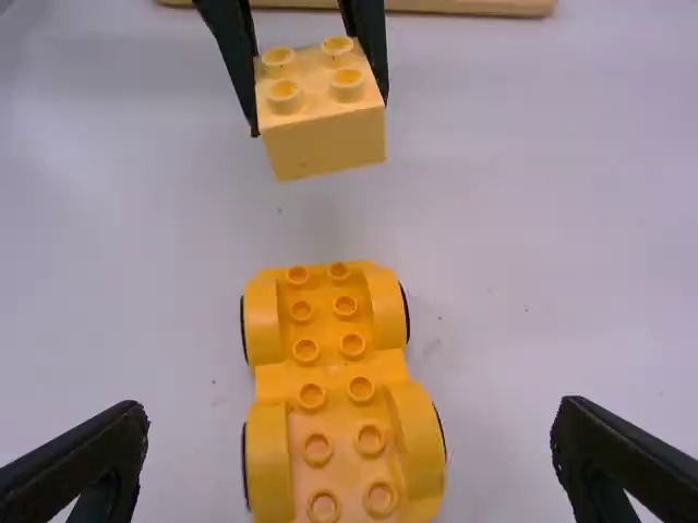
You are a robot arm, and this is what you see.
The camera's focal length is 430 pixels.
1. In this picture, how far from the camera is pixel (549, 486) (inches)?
5.7in.
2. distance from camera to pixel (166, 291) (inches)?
7.4in.
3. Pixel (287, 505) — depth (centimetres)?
11.6cm.
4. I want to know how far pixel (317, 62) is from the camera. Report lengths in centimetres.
11.7cm.
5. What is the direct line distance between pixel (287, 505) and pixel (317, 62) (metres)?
0.121m.
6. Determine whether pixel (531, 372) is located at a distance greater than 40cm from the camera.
No.
